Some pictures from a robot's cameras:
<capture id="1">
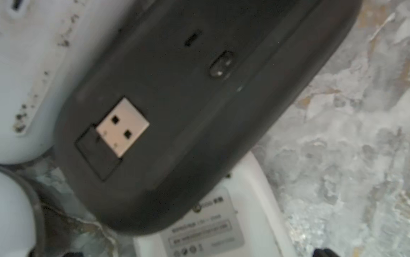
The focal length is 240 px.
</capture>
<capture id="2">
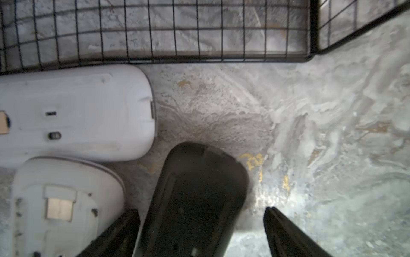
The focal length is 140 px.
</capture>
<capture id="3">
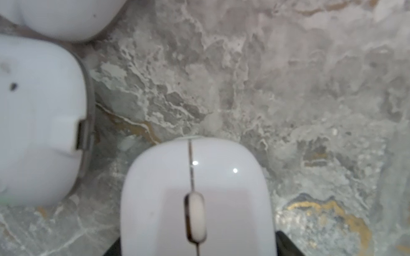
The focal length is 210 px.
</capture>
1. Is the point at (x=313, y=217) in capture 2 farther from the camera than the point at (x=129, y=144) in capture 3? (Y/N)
Y
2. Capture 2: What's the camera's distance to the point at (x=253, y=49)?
9.9 centimetres
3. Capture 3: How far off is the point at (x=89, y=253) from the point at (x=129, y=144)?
4.9 centimetres
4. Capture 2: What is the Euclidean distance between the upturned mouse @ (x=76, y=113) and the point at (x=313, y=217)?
17.1 centimetres
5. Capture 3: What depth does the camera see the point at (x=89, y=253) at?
9.3 centimetres
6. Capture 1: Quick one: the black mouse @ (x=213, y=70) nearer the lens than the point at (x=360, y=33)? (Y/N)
Y
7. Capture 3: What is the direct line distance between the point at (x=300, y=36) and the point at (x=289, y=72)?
1.3 centimetres
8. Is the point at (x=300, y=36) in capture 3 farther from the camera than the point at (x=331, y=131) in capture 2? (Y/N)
N
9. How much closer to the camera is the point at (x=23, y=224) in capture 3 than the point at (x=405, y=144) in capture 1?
2.2 centimetres
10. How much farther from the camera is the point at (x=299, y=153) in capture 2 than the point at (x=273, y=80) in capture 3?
2.2 centimetres
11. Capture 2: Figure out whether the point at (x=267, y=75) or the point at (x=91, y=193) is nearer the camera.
the point at (x=91, y=193)
